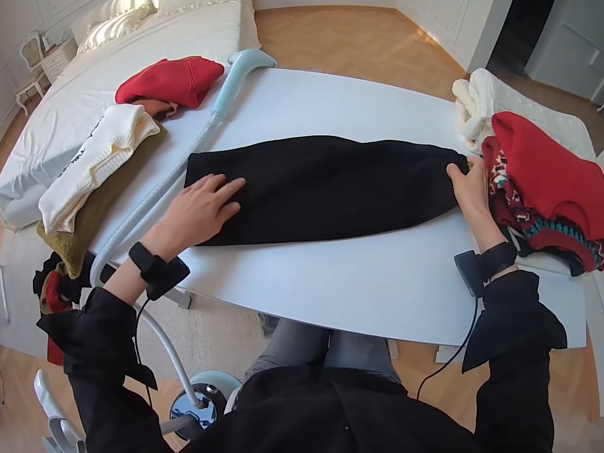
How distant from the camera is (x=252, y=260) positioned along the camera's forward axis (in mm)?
411

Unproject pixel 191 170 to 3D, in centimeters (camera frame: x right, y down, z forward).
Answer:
(-19.8, -9.9, 46.2)

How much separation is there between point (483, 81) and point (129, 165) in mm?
754

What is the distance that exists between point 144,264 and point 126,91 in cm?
56.8

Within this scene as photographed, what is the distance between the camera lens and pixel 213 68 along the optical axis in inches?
24.52

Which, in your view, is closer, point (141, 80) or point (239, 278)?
point (239, 278)

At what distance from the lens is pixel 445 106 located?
582 millimetres

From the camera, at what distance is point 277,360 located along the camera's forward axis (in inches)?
21.69

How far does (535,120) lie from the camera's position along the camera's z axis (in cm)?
41.4

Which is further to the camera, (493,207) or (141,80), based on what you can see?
(141,80)

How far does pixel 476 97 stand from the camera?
468 mm

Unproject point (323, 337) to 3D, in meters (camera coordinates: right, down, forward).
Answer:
(0.048, 0.262, 0.623)

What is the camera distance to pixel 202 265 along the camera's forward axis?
0.411 meters

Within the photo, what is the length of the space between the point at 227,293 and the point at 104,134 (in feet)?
1.450

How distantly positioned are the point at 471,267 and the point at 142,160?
2.071 ft

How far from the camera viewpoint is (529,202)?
0.326 meters

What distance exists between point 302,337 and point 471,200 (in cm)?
44.8

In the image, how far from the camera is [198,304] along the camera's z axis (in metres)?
1.137

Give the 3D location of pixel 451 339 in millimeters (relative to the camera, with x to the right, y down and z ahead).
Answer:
(216, 168, 342)

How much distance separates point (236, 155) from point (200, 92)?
260mm
